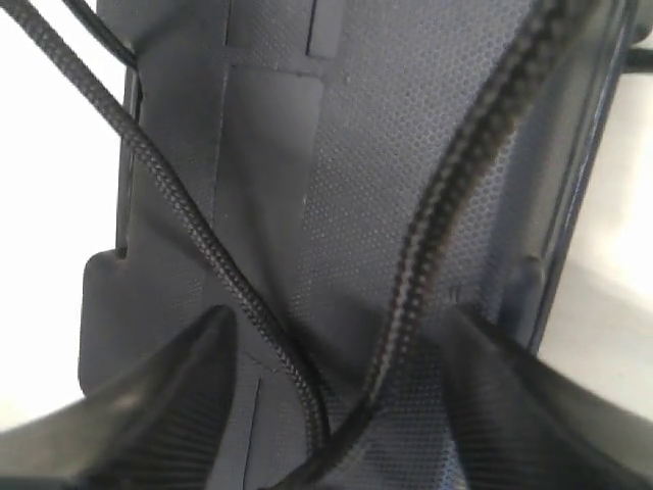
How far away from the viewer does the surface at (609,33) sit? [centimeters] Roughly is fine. 11
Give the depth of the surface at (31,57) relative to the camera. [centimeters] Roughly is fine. 43
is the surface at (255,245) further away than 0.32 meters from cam No
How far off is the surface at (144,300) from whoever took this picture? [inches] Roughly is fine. 9
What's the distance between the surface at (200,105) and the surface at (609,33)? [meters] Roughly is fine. 0.13
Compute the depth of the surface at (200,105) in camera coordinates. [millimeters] 185
